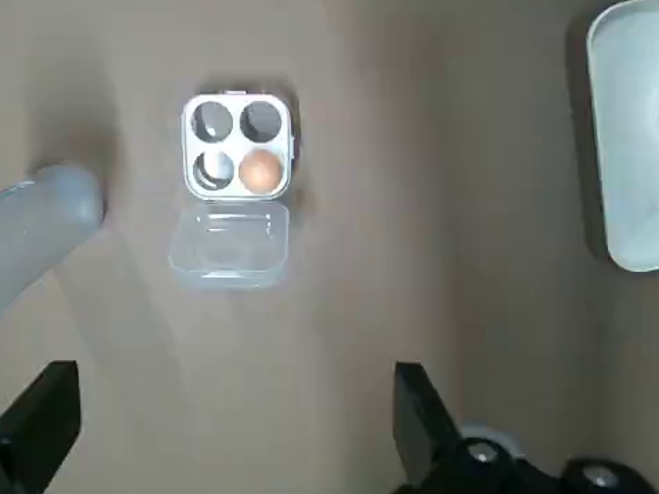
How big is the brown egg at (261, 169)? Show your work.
Actual size ≈ 4.1 cm
Edges: (251, 191), (270, 153)
Apparent size = √((270 - 251)² + (191 - 153)²) = 42 px
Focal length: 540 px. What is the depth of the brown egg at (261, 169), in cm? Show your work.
Depth = focal length · actual size / apparent size = 540 · 4.1 / 42 = 52.7 cm
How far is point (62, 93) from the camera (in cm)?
54.8
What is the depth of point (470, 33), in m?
0.510
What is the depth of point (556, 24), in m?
0.504
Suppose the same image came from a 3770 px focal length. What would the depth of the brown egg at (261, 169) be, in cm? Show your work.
Depth = focal length · actual size / apparent size = 3770 · 4.1 / 42 = 368.0 cm
